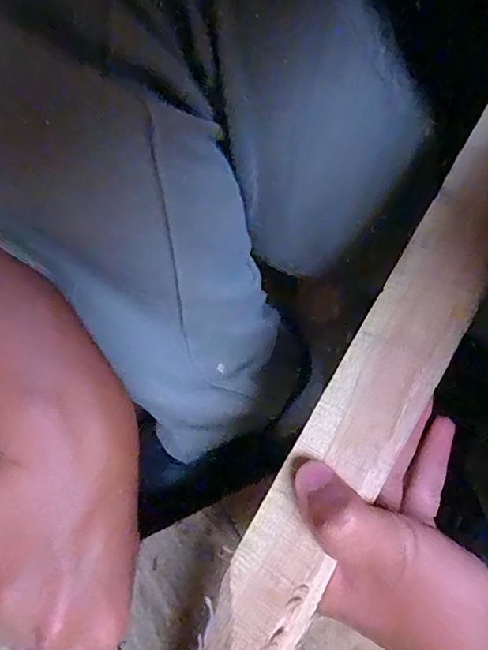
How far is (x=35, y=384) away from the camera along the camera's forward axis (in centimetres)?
19.6

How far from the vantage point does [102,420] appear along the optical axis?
20.5cm

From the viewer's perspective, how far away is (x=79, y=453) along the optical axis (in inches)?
7.65

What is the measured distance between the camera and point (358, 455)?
0.197 meters

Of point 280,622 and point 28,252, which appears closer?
point 280,622

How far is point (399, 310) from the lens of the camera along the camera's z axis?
21.4 centimetres

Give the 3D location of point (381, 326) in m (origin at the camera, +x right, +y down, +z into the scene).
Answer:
(0.059, 0.002, 0.214)

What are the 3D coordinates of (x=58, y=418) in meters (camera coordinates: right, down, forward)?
(-0.073, 0.038, 0.193)

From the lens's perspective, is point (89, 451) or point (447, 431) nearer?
point (89, 451)

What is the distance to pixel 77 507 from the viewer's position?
0.192m

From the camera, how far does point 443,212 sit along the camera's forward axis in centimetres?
22.2

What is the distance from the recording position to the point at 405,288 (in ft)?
0.711

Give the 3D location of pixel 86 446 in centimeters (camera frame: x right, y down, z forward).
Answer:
(-6.4, 5.0, 19.7)

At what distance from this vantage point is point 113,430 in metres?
0.208

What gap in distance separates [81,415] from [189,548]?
149mm

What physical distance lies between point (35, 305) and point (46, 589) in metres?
0.116

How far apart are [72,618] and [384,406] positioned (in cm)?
15.5

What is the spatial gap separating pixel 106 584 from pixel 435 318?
0.581ft

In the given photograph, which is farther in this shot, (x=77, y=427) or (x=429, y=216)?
(x=429, y=216)

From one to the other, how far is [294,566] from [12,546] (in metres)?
0.114

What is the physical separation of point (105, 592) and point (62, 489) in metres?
0.050
